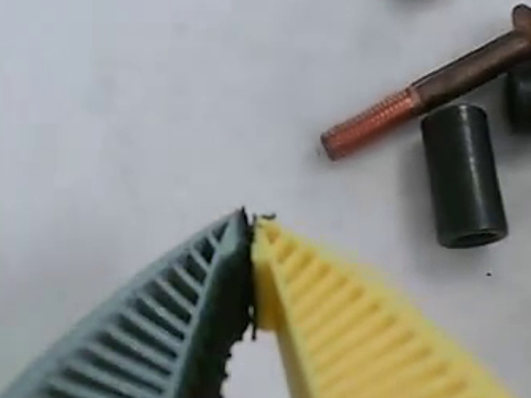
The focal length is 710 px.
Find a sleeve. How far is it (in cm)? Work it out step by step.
Position in the image: (465, 175)
Edge pixels: (449, 103), (475, 247)
Apparent span = √((475 - 449)² + (247 - 103)²) = 146 px
Actual span ≈ 3.8 cm
Depth = focal length × actual span / apparent span = 710 × 3.8 / 146 = 18.5 cm
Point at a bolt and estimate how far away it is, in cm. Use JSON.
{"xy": [447, 84], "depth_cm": 20.0}
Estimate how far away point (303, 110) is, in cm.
21.3
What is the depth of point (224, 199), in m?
0.20
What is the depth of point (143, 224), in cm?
20.4
